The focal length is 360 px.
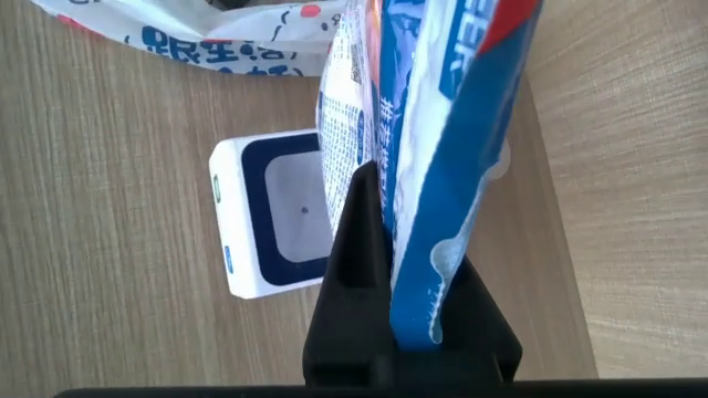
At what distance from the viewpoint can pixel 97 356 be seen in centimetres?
19.8

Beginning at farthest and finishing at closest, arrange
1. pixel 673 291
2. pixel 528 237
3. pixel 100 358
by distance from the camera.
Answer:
1. pixel 528 237
2. pixel 673 291
3. pixel 100 358

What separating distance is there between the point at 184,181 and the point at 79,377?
0.120 meters

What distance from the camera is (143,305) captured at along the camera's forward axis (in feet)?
0.688

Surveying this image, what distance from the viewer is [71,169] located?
0.676ft

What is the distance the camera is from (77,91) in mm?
213

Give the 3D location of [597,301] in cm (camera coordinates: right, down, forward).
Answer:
(21.1, 9.0, 31.1)

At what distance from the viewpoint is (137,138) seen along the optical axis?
221 millimetres

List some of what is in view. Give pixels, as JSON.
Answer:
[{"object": "scanner", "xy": [277, 210]}, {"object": "packet", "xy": [443, 166]}]

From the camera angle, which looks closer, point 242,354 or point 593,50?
point 242,354

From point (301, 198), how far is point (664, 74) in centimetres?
26.3

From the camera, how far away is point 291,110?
0.264m

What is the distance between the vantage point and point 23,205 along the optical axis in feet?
0.641

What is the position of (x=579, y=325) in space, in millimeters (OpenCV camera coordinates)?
(206, 118, 330)

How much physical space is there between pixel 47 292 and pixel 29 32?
14.9 cm

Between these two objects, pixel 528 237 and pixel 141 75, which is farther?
pixel 528 237

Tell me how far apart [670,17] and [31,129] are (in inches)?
15.98

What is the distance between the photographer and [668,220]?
0.255 m
